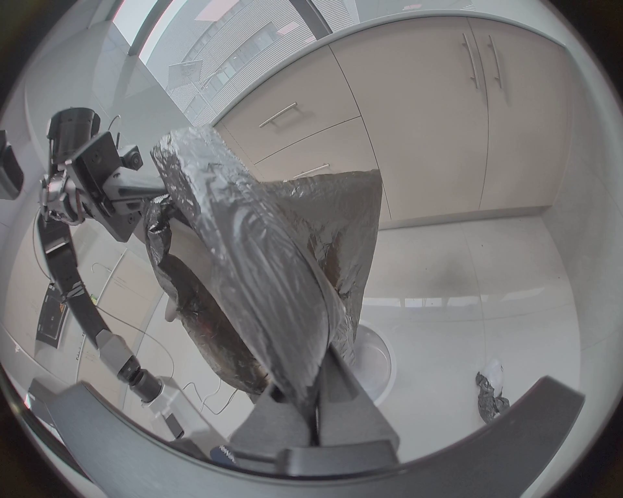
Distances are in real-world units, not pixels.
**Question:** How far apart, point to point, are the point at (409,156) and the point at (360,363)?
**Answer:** 70.9 cm

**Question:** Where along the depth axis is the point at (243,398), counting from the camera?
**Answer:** 59.6 cm

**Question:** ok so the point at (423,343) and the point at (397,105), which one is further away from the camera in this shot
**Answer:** the point at (423,343)

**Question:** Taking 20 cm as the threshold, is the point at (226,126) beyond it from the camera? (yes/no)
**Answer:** yes

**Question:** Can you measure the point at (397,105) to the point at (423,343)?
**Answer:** 72.9 cm

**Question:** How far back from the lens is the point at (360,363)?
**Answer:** 50.7 cm

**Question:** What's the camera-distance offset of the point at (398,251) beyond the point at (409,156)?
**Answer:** 26.3 cm

